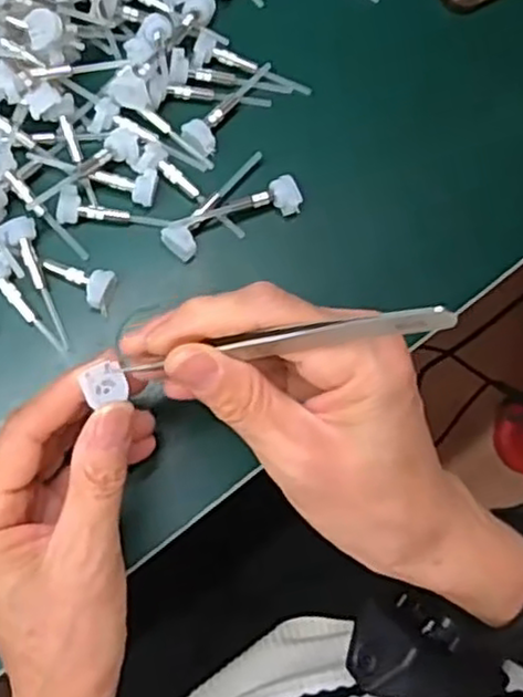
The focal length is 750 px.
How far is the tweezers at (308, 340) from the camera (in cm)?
25.3
